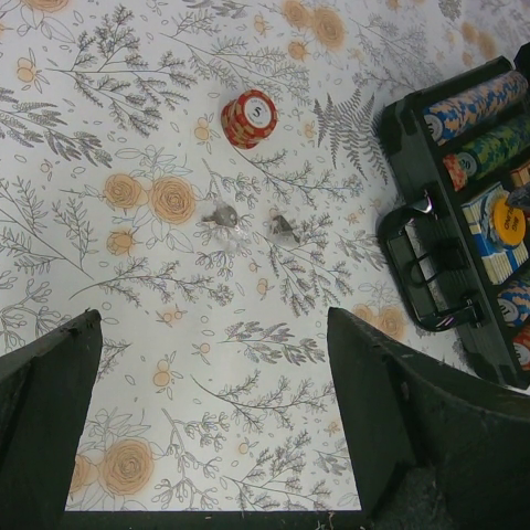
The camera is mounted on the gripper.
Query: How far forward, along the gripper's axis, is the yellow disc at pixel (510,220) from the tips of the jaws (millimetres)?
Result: 235
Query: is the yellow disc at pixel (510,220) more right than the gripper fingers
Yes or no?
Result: Yes.
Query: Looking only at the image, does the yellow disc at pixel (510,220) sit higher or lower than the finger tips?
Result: Higher.
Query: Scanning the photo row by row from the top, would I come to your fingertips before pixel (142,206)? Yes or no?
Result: No.
